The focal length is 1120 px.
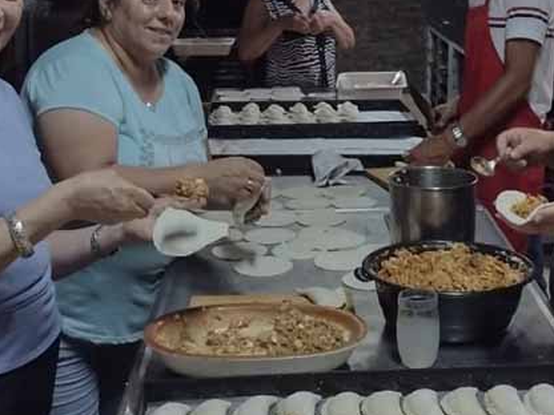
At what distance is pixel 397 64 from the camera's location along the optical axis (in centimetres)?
999

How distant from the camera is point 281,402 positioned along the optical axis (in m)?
1.80

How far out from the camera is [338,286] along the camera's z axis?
248 centimetres

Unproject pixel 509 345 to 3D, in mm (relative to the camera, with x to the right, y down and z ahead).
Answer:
(433, 257, 2058)

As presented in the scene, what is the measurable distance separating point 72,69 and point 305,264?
0.70 m

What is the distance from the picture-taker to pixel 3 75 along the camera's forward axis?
682 centimetres

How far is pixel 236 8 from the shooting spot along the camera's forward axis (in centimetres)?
1000

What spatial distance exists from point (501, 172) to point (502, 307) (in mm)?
1695

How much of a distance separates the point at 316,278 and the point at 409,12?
25.2 ft

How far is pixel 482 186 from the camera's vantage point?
12.4 ft

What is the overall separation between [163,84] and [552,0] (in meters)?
1.56

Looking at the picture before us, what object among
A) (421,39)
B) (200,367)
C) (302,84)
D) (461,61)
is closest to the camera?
(200,367)

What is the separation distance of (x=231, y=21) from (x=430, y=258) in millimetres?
7993

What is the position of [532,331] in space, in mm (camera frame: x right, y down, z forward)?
(489, 239, 2112)

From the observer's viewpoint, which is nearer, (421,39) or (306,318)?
(306,318)

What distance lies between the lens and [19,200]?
76.3 inches

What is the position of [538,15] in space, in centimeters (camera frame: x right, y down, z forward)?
(85, -63, 359)

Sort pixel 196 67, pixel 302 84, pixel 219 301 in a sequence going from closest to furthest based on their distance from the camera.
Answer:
pixel 219 301, pixel 302 84, pixel 196 67

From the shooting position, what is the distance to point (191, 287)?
246 centimetres

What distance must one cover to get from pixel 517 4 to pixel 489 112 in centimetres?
37

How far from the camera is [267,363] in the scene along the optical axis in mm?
1876

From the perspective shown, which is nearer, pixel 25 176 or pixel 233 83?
pixel 25 176

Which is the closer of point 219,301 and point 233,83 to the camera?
point 219,301
